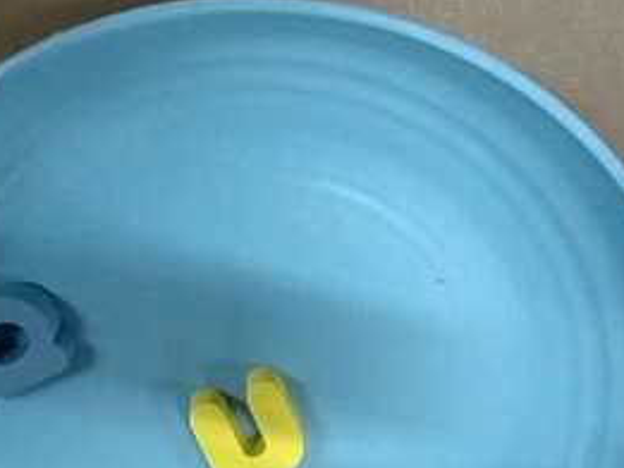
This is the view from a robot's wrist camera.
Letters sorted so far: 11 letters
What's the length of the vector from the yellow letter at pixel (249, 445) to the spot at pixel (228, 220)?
about 2.1 inches
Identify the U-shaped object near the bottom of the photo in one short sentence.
It is a toy letter that looks like a U.
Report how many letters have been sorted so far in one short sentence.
11 letters have been sorted so far.
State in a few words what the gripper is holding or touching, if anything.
Nothing visible
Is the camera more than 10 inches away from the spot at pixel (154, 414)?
no
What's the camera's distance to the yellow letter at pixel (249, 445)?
about 8.6 inches
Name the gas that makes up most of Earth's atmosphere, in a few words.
Nitrogen gas
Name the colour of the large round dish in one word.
Blue
